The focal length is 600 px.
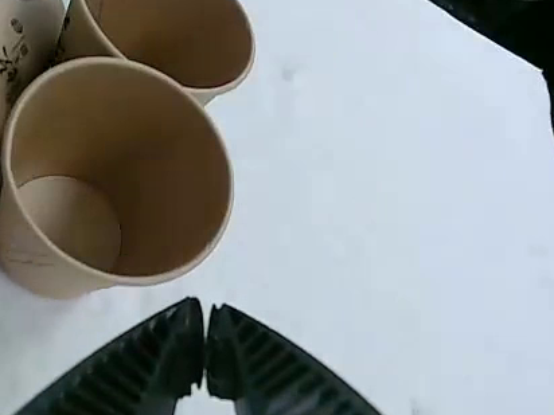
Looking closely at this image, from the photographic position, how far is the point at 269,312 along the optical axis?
0.31m

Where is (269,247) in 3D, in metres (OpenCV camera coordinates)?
(-0.004, 0.022, 0.327)

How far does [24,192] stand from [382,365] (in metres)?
0.21

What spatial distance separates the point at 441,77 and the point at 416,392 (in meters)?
0.27

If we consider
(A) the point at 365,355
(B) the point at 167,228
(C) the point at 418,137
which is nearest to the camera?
(B) the point at 167,228

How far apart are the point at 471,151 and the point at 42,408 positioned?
17.45 inches

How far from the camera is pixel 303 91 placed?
1.295 feet

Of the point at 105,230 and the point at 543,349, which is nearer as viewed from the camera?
the point at 105,230

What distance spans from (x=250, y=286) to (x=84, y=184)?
0.10 metres

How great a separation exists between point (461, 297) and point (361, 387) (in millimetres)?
118

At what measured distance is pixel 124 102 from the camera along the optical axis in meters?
0.21

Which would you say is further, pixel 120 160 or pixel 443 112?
pixel 443 112

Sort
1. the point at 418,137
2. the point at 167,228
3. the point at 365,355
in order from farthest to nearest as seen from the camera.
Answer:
the point at 418,137 > the point at 365,355 > the point at 167,228

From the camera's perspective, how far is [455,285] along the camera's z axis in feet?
1.34

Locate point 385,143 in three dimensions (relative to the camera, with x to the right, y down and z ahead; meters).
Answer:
(0.075, -0.044, 0.425)

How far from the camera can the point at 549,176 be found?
547 mm

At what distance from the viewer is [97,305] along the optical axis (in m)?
0.26

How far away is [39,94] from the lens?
188 mm

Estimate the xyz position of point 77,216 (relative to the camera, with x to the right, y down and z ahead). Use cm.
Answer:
(-8.7, 0.4, 26.0)

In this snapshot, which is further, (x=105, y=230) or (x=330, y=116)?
(x=330, y=116)

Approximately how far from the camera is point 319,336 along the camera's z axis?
32.4 centimetres

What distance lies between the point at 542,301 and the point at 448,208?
10.4 centimetres

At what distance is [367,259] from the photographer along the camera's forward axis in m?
0.37
